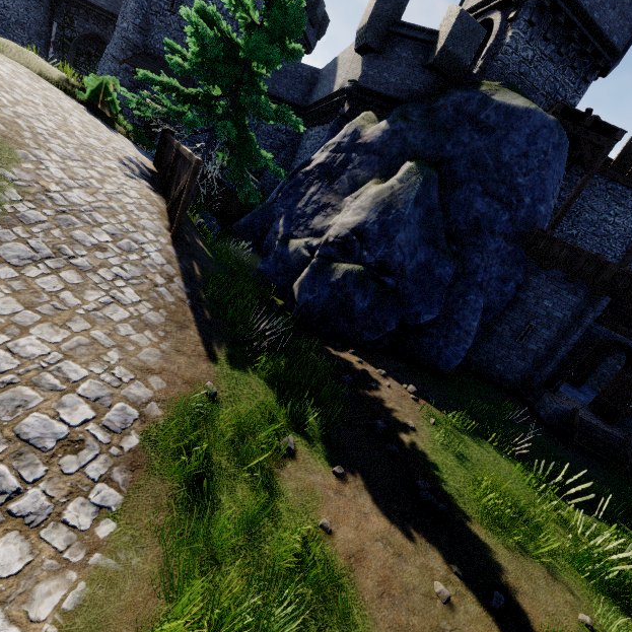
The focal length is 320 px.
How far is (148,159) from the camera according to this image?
12.5 meters

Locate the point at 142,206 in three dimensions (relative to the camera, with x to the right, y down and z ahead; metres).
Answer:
(-4.30, -2.71, 8.07)

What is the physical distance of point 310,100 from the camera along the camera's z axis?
22.2 m

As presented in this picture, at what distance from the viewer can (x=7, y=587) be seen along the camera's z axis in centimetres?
252

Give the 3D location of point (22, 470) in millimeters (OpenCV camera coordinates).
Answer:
(-2810, 1480, 3130)

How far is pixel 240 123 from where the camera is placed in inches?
468

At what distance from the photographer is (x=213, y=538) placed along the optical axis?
3.51 meters

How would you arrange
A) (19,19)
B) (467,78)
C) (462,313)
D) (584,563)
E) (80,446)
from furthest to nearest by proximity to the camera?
(19,19) → (467,78) → (462,313) → (584,563) → (80,446)

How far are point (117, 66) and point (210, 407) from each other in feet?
102

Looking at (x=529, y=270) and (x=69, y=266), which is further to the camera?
(x=529, y=270)

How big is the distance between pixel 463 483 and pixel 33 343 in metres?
7.22

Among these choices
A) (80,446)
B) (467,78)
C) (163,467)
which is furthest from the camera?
(467,78)

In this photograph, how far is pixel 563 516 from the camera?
6324 millimetres

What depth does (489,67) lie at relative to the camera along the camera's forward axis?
542 inches

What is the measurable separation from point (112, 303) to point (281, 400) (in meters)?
3.24

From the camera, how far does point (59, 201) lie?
638 cm

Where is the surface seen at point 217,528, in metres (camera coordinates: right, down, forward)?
(-1.04, 2.24, 3.44)

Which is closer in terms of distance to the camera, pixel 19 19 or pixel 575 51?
pixel 575 51

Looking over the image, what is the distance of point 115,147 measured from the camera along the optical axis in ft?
33.9

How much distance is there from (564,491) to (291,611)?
766 centimetres

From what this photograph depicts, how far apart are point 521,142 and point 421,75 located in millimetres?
4895

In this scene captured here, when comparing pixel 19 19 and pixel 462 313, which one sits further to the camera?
pixel 19 19

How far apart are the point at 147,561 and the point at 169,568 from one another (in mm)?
219
